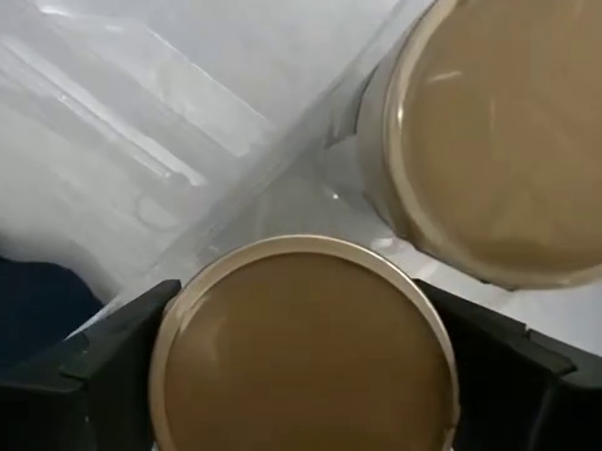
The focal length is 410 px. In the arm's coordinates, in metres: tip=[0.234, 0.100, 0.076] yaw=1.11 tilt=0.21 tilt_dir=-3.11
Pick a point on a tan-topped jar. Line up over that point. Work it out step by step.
Tan-topped jar: at (306, 345)
Going straight down, the gripper lands at: (296, 295)
Error right in the image ≈ 0.003 m
Error up in the image ≈ -0.002 m
Image right, in the arm's axes = (cos(yaw), sin(yaw)) = (cos(1.11), sin(1.11)) = (0.445, 0.896)
Image up, in the arm's axes = (-sin(yaw), cos(yaw)) = (-0.896, 0.445)
Move = error right * image right + error up * image up = 0.003 * (0.445, 0.896) + (-0.002) * (-0.896, 0.445) = (0.003, 0.002) m
New position = tip + move = (0.234, 0.100) + (0.003, 0.002) = (0.237, 0.102) m
Length of the move = sqrt(0.003^2 + 0.002^2) = 0.004 m
Already lined up (within 0.02 m)? 0.004 < 0.02, so yes
